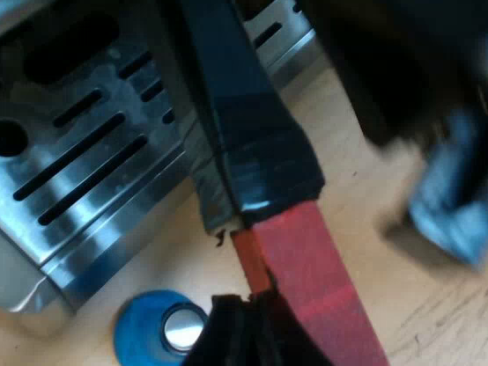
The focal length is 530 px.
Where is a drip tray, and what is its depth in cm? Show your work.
Location: (68, 164)
Edges: (11, 31), (96, 291)
Apparent size = sqrt((96 - 11)**2 + (291 - 31)**2) = 274 px
Actual size ~ 13.1 cm
Depth = focal length * actual size / apparent size = 530 * 13.1 / 274 = 25.3 cm
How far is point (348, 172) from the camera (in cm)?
36.8
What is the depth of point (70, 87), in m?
0.259
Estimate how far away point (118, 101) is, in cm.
26.5
